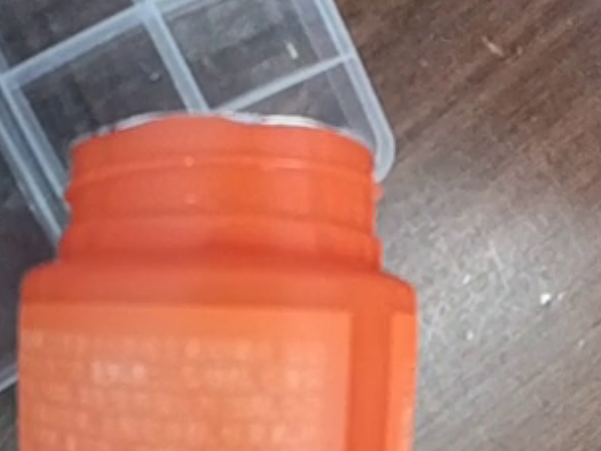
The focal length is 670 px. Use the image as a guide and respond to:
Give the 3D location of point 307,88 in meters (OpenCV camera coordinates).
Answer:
(0.002, -0.030, 0.146)

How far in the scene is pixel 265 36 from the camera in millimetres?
142

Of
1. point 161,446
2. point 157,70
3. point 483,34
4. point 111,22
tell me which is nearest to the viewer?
point 161,446

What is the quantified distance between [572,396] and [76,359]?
15.9 centimetres

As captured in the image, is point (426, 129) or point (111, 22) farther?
point (426, 129)

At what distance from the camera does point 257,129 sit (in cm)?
7.3

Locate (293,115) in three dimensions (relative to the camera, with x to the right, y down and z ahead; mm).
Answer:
(-1, -24, 146)

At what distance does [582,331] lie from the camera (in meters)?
0.178

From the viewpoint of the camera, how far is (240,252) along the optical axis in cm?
6.9

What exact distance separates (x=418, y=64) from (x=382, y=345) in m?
0.099

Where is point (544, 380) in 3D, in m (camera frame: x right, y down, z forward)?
(0.070, 0.041, 0.177)

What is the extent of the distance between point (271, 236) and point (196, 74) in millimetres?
79

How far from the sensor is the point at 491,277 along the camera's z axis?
16.7cm

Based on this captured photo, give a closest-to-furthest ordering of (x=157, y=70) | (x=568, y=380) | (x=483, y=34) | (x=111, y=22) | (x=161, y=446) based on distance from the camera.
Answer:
(x=161, y=446) → (x=111, y=22) → (x=157, y=70) → (x=483, y=34) → (x=568, y=380)

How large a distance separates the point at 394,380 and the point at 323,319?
0.013 meters

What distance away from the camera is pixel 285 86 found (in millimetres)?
144

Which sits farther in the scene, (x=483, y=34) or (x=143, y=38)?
(x=483, y=34)

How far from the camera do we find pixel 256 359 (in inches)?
2.48

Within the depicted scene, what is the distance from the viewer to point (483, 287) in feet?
0.547

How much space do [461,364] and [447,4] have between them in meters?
0.090

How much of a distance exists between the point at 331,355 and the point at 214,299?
1.3 centimetres

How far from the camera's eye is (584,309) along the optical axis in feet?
0.582

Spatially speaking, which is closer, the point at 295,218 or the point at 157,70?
the point at 295,218
